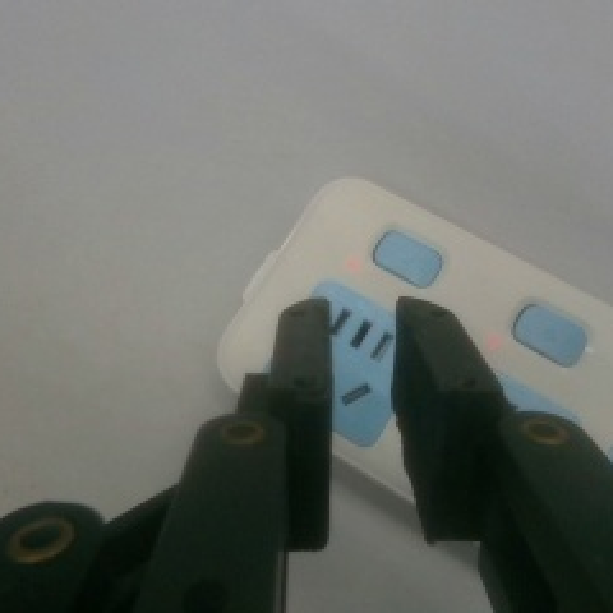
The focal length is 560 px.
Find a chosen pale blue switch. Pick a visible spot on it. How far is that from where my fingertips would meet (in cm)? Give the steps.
Where the fingertips would meet: at (357, 338), depth ~ 11.2 cm
Chosen pale blue switch: at (409, 256), depth ~ 15.2 cm
Forward = object depth - fingertip depth = 15.2 - 11.2 = 4.0 cm
Right of the fingertips ~ 1.8 cm
Down from the fingertips ~ -2.0 cm
Straight-line distance = sqrt(forward**2 + right**2 + down**2) = sqrt(4.0**2 + 1.8**2 + (-2.0)**2) = 4.8 cm
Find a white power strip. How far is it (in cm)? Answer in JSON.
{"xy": [593, 394], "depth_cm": 14.0}
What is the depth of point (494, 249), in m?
0.152
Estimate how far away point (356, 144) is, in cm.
19.4
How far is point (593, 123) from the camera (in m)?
0.191
